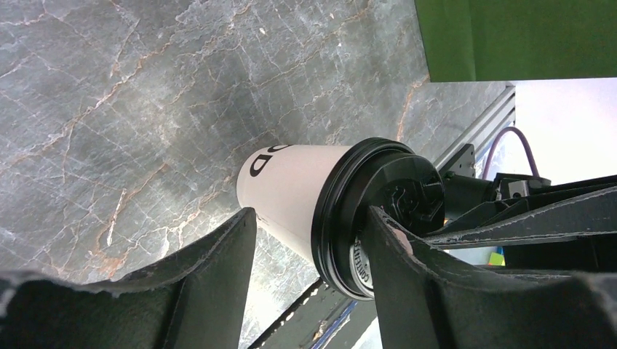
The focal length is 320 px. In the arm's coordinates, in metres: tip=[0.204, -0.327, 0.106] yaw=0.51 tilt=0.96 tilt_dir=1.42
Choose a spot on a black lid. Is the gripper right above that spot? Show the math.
Black lid: at (382, 177)
Where the gripper would land: (309, 214)
Offset right in the image ≈ 0.029 m
Offset up in the image ≈ 0.016 m
Image right, in the arm's axes = (cos(yaw), sin(yaw)) = (cos(0.51), sin(0.51)) = (0.873, 0.488)
Image up, in the arm's axes = (-sin(yaw), cos(yaw)) = (-0.488, 0.873)
Move = offset right * image right + offset up * image up = 0.029 * (0.873, 0.488) + 0.016 * (-0.488, 0.873) = (0.018, 0.028) m
New position = tip + move = (0.204, -0.327) + (0.018, 0.028) = (0.222, -0.299) m
Distance to move = sqrt(0.018^2 + 0.028^2) = 0.033 m
Lined up (within 0.02 m)? 0.033 >= 0.02, so no
